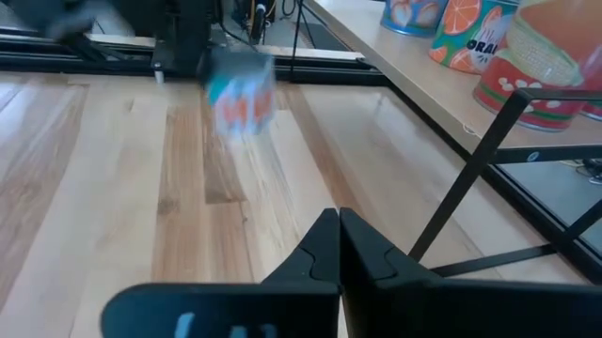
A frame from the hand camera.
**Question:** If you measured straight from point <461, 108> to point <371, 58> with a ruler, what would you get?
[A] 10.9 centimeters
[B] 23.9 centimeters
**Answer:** A

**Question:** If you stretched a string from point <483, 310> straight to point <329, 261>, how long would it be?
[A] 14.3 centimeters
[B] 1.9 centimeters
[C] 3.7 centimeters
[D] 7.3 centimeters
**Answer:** C

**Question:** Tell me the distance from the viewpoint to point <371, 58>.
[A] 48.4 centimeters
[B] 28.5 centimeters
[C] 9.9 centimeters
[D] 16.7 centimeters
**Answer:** B

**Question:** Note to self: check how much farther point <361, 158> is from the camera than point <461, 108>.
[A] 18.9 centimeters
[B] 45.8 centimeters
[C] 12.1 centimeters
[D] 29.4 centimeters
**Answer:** A

